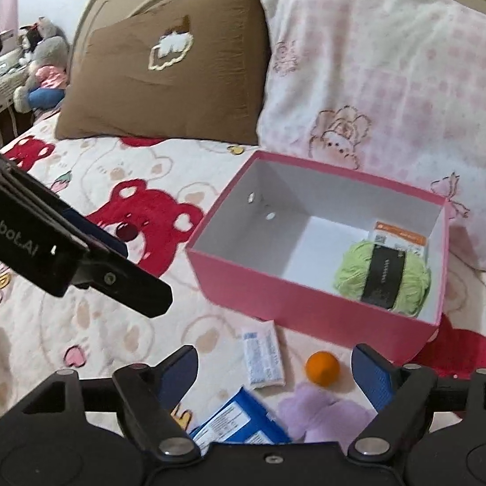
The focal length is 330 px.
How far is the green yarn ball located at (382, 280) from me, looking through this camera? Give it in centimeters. 36.5 centimeters.
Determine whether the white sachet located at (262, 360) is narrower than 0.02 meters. No.
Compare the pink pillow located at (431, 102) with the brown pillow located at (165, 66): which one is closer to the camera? The pink pillow.
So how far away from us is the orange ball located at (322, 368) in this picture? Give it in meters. 0.334 meters.
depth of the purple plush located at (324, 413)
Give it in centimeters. 31.2 centimeters.
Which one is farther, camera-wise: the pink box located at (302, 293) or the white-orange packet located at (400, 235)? The white-orange packet.
